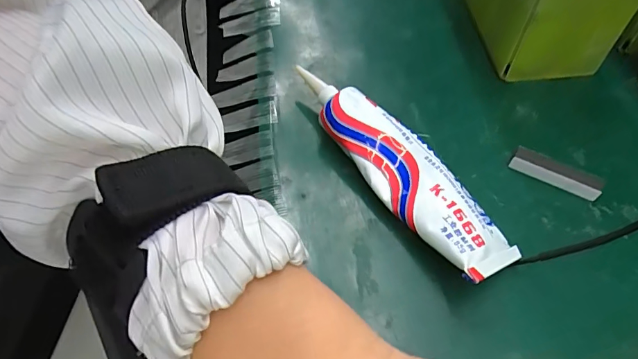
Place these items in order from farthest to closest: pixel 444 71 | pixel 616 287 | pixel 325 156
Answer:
pixel 444 71 → pixel 325 156 → pixel 616 287

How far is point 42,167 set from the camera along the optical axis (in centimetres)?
13.6

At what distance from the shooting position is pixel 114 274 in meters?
0.135

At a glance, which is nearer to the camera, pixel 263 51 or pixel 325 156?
pixel 325 156

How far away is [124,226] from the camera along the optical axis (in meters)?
0.127

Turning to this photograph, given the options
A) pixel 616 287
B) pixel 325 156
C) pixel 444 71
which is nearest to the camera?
pixel 616 287

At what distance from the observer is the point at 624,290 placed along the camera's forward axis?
0.229 meters

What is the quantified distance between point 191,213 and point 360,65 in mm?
223

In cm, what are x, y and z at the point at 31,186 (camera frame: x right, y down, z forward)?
(-9.1, 0.2, 13.9)

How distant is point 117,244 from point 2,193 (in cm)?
4.2

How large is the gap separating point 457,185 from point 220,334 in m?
0.159

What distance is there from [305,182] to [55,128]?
6.07 inches

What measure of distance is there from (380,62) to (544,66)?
113 mm

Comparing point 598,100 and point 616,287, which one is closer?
point 616,287

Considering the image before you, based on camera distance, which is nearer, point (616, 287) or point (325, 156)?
point (616, 287)

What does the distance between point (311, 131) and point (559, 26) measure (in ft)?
0.565

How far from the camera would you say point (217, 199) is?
14.3cm

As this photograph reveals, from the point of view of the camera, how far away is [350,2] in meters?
0.363

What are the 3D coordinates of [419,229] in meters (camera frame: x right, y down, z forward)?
(0.052, 0.026, 0.228)

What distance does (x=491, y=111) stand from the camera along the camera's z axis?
0.300 meters

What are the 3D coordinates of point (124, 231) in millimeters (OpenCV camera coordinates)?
(-57, 15, 128)

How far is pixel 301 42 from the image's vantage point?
332 mm

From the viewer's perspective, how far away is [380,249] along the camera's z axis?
0.243m
